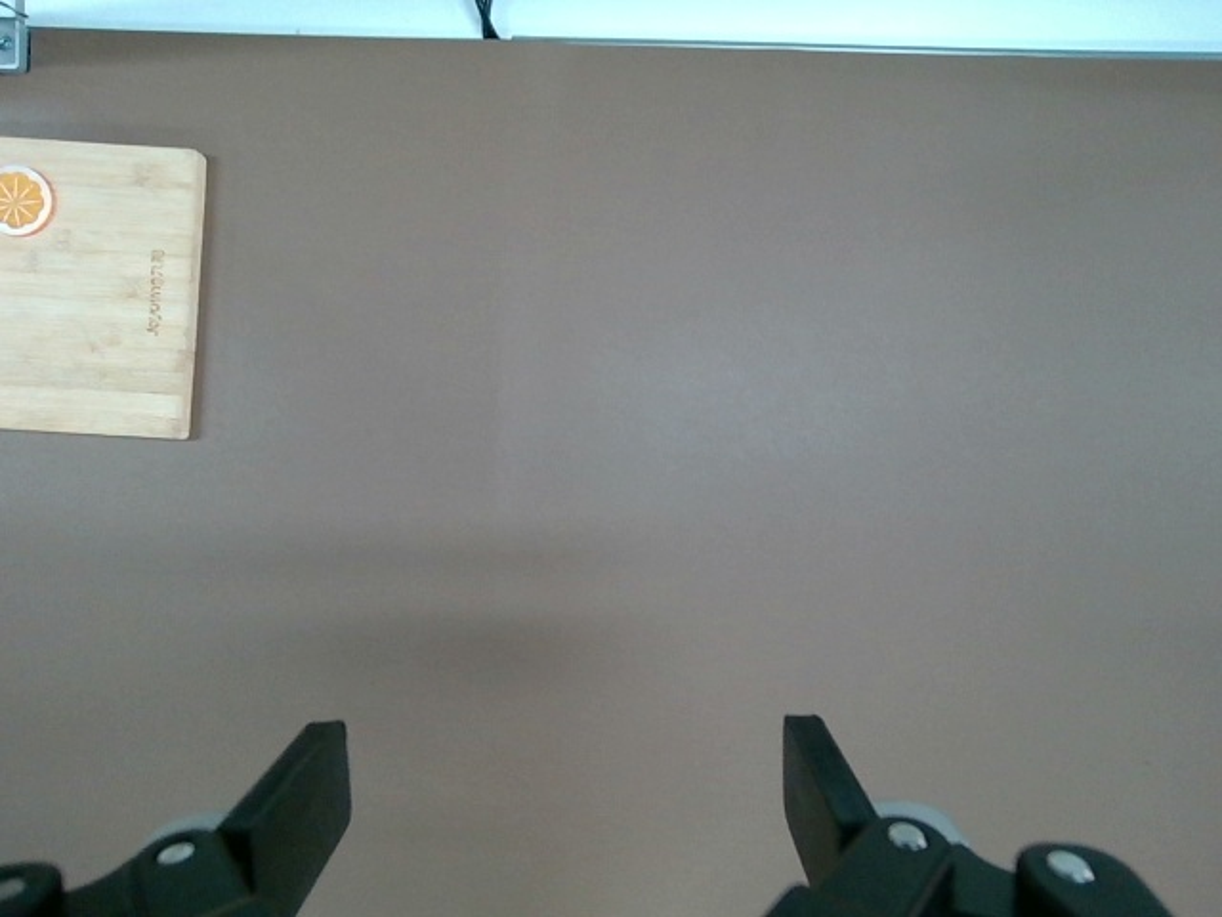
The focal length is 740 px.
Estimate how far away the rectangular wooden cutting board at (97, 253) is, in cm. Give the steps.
Physical size ≈ 24.0 cm
Edges: (87, 433), (104, 145)
Apparent size = √((104 − 87)² + (433 − 145)²) = 289 px
Depth = focal length × physical size ÷ apparent size = 740 × 24.0 ÷ 289 = 61.5 cm
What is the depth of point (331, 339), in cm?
61.6
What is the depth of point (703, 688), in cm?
61.4
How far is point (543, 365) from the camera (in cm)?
61.5
